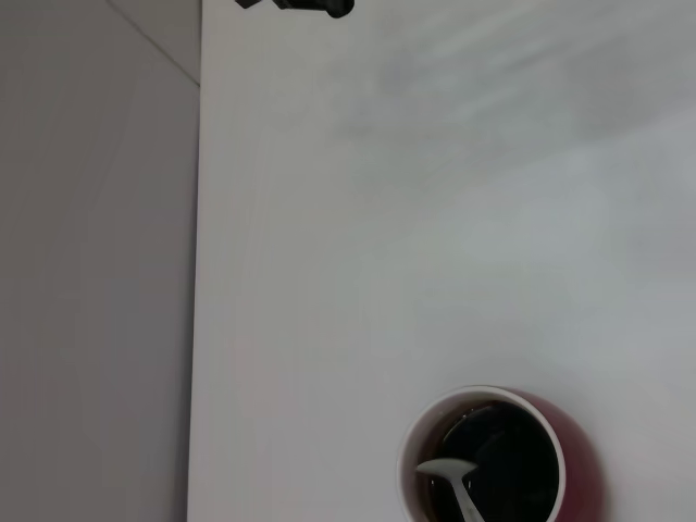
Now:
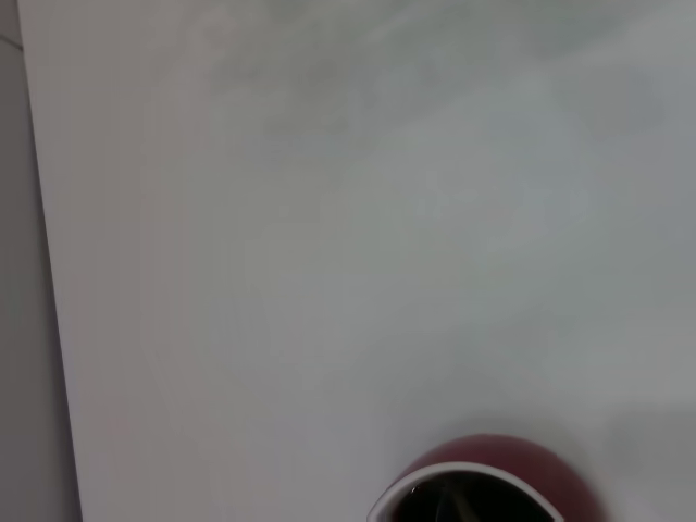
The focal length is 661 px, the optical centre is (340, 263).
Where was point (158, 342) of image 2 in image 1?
[276, 315]
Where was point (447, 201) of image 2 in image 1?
[512, 225]
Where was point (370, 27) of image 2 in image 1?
[469, 95]
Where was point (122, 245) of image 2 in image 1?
[259, 242]
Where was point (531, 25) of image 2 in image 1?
[593, 100]
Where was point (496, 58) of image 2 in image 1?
[563, 122]
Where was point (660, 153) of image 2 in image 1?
[681, 200]
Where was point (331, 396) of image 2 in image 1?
[403, 365]
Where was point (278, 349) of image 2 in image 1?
[367, 327]
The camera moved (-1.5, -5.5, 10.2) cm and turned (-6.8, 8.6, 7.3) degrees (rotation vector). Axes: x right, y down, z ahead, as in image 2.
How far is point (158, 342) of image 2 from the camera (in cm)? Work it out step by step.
In image 1: (276, 315)
Lens distortion: small
With the camera's turn undone = (276, 315) rotated by (6.8, -8.6, -7.3) degrees = (176, 251)
Parallax in y = 251 - 342 = -91 px
Pixels from centre = 251 - 263 = -12 px
Depth = (focal length * move down - pixels from centre * move ahead) / parallax = (661 * (-5.5) - (-12) * 10.2) / (-91) = (-3635.5 - (-122.4)) / (-91) = -3513.1 / (-91) = 38.6 cm
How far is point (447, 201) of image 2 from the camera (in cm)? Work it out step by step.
In image 1: (512, 225)
Lens distortion: small
With the camera's turn undone = (512, 225) rotated by (6.8, -8.6, -7.3) degrees = (400, 132)
Parallax in y = 132 - 201 = -69 px
Pixels from centre = 132 - 263 = -131 px
Depth = (focal length * move down - pixels from centre * move ahead) / parallax = (661 * (-5.5) - (-131) * 10.2) / (-69) = (-3635.5 - (-1336.2)) / (-69) = -2299.3 / (-69) = 33.3 cm
